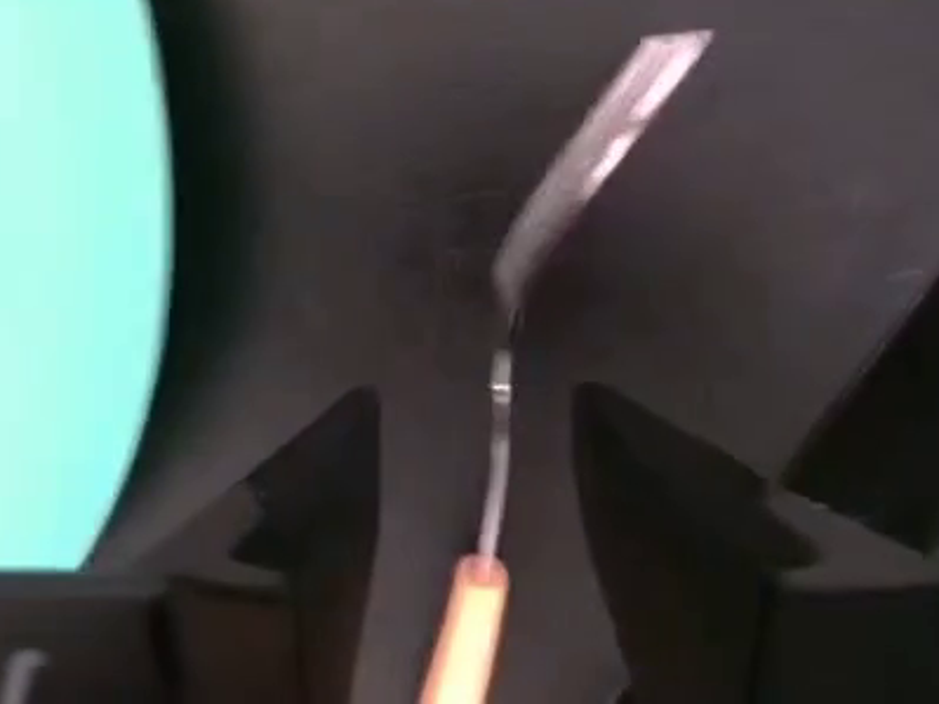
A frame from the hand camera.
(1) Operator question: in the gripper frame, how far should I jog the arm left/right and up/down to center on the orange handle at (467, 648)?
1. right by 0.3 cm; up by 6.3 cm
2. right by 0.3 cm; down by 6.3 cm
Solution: 2
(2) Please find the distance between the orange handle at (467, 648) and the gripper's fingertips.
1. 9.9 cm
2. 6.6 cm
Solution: 2
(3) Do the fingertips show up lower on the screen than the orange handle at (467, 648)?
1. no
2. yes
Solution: 1
